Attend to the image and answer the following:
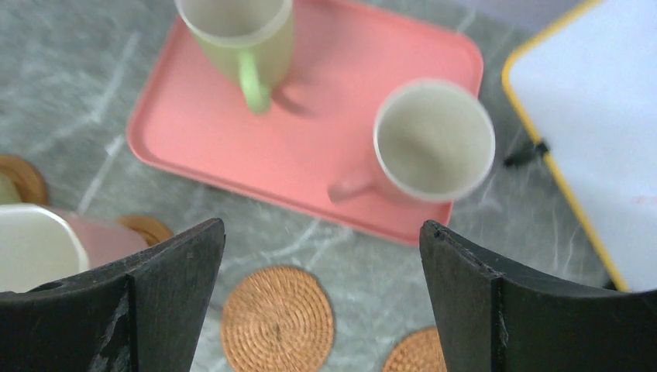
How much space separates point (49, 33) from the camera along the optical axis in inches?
13.12

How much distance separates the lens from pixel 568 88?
0.924 feet

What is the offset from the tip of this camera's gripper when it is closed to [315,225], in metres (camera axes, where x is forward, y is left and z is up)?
(0.162, 0.012, -0.019)

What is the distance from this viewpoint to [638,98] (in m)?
0.252

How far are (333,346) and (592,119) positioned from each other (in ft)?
0.949

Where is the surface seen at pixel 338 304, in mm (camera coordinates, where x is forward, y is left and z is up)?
(299, -3, -106)

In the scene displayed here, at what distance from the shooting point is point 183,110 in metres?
0.323

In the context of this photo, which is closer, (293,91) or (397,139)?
(397,139)

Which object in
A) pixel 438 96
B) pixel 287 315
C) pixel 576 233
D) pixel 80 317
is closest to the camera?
pixel 80 317

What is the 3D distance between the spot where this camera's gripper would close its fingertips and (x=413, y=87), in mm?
129

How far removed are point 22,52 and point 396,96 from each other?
371mm

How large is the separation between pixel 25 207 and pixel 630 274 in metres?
0.443

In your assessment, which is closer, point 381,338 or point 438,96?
point 438,96

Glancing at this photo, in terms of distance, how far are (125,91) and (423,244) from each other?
12.84 inches

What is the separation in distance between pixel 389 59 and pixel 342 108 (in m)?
0.072

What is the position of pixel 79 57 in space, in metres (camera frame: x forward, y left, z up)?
(0.330, 0.253, 0.126)

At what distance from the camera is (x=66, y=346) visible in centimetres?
6.3

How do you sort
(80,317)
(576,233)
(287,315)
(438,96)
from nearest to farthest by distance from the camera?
(80,317)
(438,96)
(287,315)
(576,233)

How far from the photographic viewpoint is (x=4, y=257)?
0.196m

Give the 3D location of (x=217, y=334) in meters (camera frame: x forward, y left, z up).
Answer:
(0.289, 0.101, -0.130)

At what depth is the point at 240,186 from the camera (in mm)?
311

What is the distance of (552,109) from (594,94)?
32 millimetres

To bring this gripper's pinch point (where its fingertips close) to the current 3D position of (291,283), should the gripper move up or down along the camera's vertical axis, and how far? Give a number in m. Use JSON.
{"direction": "down", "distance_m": 0.068}

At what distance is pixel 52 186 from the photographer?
0.305 m

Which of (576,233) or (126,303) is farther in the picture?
(576,233)

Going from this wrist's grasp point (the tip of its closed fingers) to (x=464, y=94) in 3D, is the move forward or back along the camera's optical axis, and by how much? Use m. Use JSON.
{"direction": "forward", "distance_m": 0.075}

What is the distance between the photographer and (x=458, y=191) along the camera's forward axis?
222 millimetres
